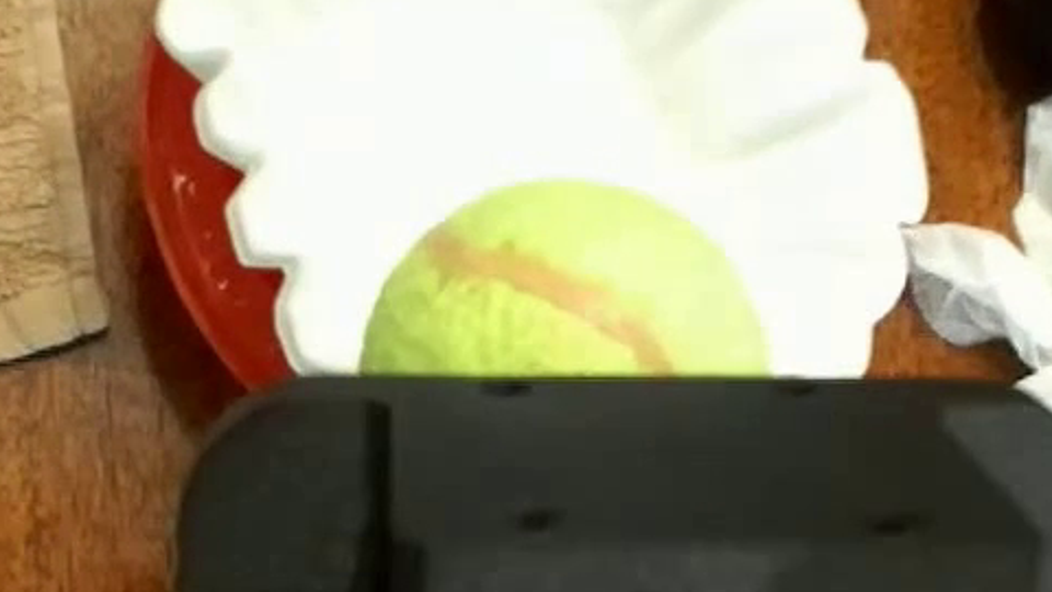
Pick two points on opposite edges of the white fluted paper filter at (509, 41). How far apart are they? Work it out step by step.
Physical size ≈ 13.1 cm
Edges: (158, 39), (865, 45)
Apparent size = √((865 − 158)² + (45 − 39)²) = 707 px
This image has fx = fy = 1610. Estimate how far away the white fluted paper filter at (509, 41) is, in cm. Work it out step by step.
Distance from the camera = focal length × physical size / apparent size = 1610 × 13.1 / 707 = 29.8 cm
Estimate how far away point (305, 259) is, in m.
0.266
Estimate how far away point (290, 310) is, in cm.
27.0
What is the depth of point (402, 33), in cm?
29.1
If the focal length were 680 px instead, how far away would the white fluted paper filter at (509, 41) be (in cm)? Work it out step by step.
Distance from the camera = focal length × physical size / apparent size = 680 × 13.1 / 707 = 12.6 cm
